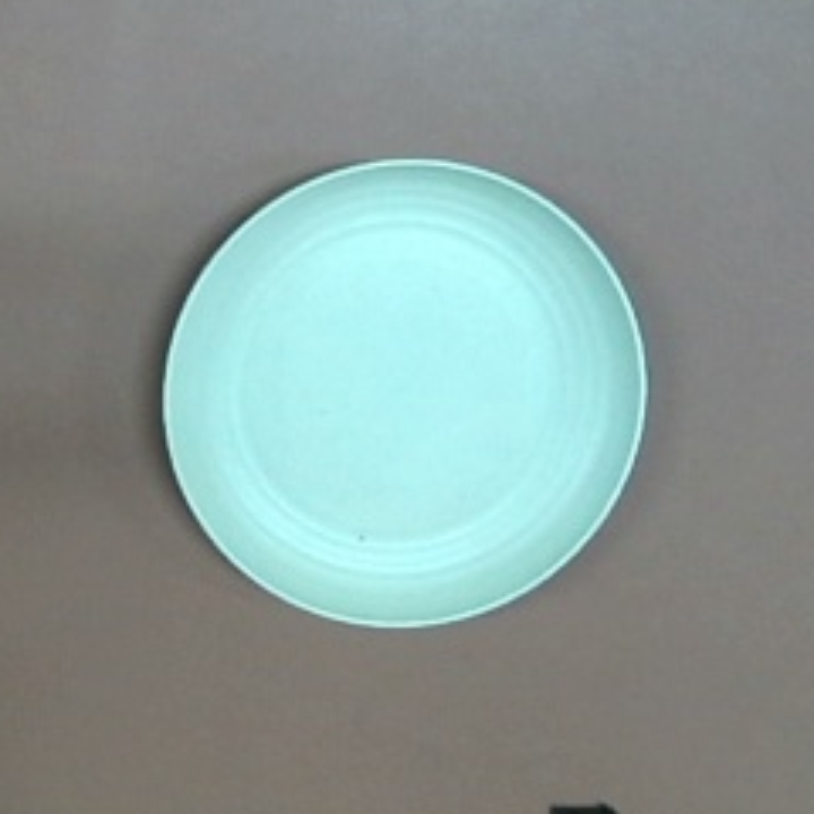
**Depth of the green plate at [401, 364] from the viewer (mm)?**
630 millimeters

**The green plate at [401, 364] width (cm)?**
22.7 centimeters

